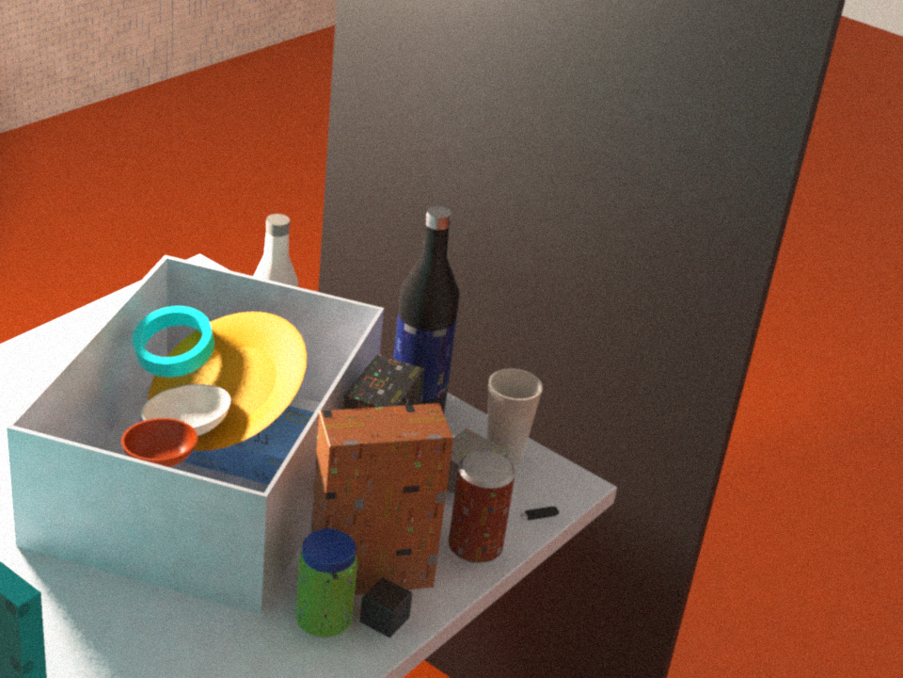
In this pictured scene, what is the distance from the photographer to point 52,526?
163.2 centimetres

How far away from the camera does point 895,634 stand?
2.960 metres

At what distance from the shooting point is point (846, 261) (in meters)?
4.254

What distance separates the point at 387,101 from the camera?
2.273 meters

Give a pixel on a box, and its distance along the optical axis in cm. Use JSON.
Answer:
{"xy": [385, 489], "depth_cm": 157.6}

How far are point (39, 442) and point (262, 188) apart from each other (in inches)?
107.80

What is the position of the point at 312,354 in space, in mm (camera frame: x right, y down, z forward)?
(-182, 20, 1910)

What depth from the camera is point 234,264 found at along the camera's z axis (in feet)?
12.745

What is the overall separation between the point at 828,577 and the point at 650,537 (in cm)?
96.6

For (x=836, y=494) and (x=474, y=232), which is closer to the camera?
(x=474, y=232)

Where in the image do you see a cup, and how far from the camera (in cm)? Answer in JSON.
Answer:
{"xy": [512, 410], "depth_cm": 182.1}

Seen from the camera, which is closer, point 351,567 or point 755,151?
point 351,567

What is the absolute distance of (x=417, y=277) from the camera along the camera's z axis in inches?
72.13

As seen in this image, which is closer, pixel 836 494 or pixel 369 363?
pixel 369 363

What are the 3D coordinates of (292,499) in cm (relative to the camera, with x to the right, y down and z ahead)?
(-17.8, 17.9, 162.5)

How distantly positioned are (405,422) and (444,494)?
0.096 m

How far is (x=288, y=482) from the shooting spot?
159.2 centimetres

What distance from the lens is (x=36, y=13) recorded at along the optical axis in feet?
14.050

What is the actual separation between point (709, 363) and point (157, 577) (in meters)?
0.856
